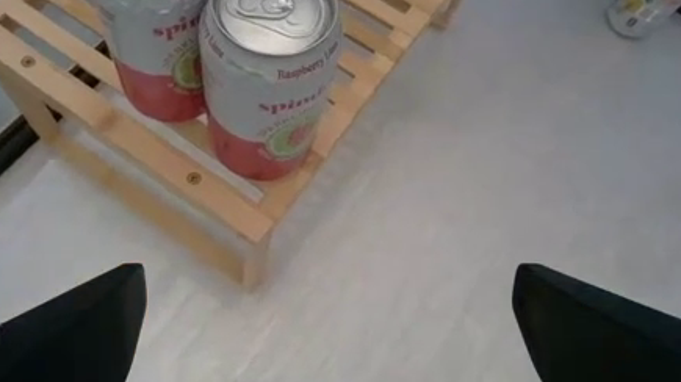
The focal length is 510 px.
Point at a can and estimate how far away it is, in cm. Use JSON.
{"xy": [271, 28], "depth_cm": 20.9}
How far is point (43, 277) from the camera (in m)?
0.45
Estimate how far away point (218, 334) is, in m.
0.44
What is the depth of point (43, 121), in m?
0.45
